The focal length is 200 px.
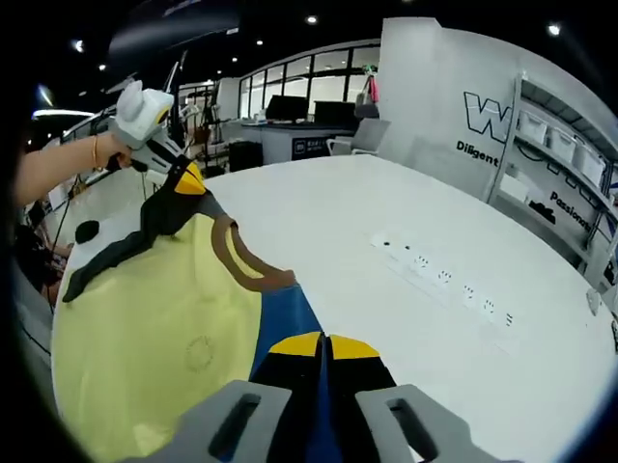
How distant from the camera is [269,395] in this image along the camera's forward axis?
5.3 cm
